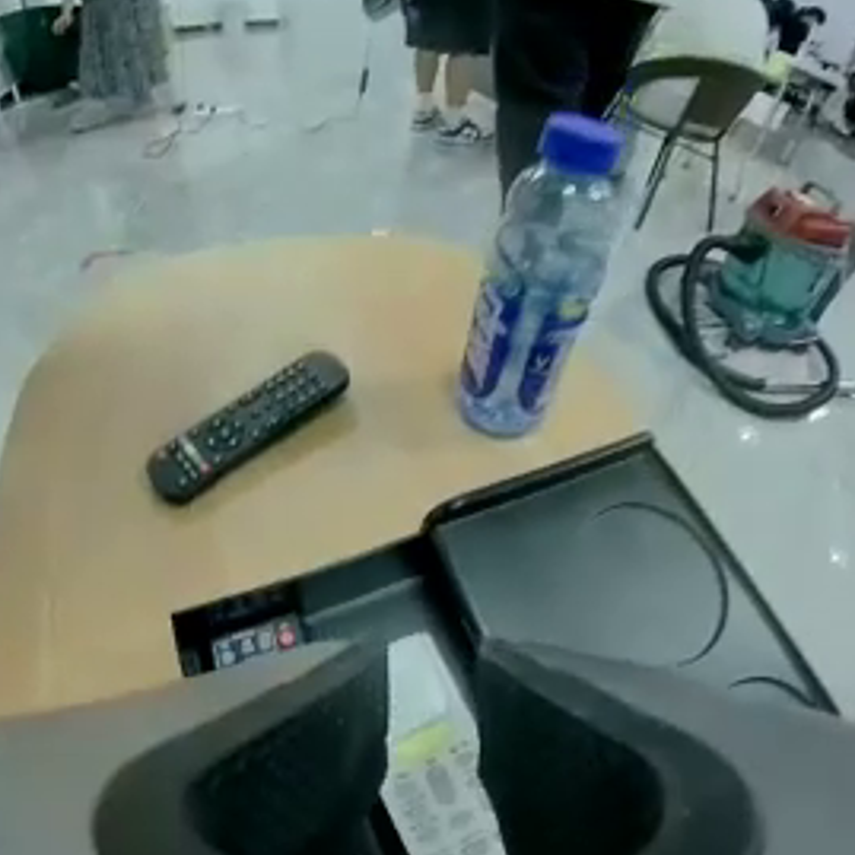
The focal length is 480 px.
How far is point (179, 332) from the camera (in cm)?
39.0
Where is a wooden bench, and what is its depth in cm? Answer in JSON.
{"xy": [90, 541], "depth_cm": 25.6}
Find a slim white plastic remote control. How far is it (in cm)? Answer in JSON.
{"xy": [430, 808], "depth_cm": 18.2}
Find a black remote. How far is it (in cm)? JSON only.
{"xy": [249, 427], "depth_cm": 30.9}
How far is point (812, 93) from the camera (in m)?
2.677
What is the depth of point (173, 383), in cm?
35.0
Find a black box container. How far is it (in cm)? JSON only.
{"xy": [630, 554], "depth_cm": 21.6}
